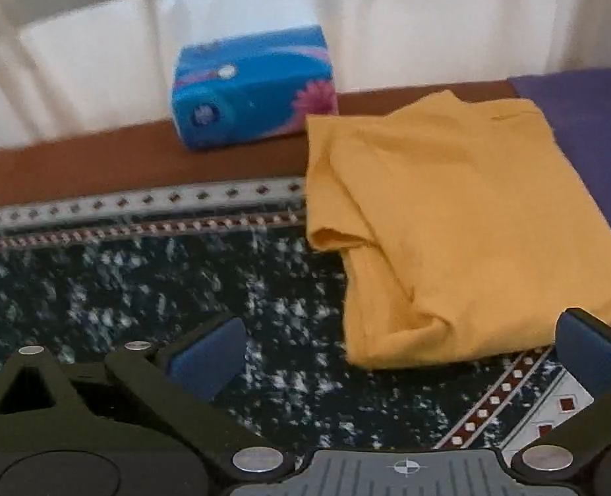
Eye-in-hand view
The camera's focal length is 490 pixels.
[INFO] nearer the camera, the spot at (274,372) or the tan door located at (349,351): tan door not found
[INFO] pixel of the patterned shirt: not in the image
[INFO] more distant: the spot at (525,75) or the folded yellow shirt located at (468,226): spot at (525,75)
